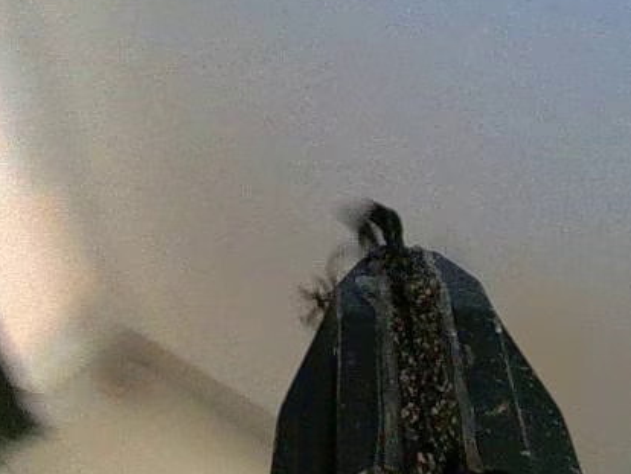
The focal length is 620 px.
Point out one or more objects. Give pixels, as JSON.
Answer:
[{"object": "keys", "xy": [372, 220]}]

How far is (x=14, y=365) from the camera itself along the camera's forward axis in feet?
3.193

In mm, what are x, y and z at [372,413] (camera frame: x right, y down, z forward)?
(6, 20, 72)

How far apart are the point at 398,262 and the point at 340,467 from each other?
3.6cm

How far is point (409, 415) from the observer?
0.072 metres

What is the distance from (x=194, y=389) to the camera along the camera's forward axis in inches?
37.75

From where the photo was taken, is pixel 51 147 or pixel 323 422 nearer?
pixel 323 422

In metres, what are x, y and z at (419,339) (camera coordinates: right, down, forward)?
(0.014, 0.013, 0.082)

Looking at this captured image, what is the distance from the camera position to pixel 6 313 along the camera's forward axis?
0.936 metres

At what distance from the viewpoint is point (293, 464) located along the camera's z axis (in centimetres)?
7.1

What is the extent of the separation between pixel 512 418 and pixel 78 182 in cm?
89.2

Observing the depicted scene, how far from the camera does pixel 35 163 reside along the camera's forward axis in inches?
35.16

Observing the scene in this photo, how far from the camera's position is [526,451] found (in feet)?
0.227

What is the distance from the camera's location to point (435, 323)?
8.4 centimetres

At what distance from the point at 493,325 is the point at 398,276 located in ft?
0.050

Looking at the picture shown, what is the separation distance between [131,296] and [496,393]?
36.17 inches
